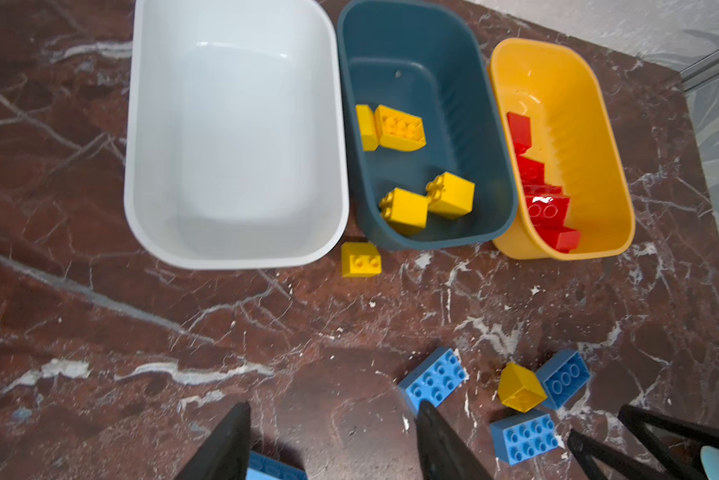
If you cropped rows off the top of the photo one at a time, which of the blue brick at [438, 375] or the yellow brick at [404, 207] would disappear first?
the yellow brick
Suppose I mirror this picture across its vertical axis. Would the white tub at [236, 193] then appear on the left or right?
right
